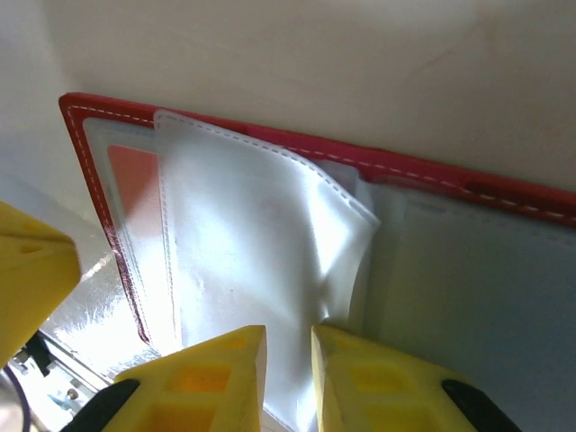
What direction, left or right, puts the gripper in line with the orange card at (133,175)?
left

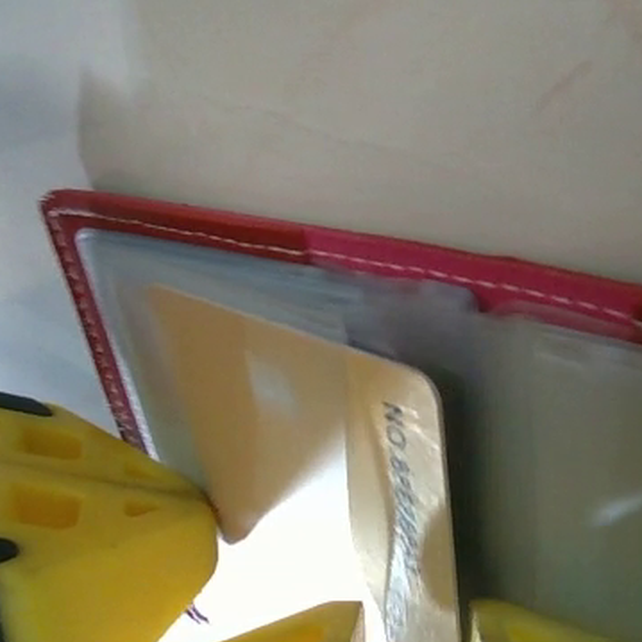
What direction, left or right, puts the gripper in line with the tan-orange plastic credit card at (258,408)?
left

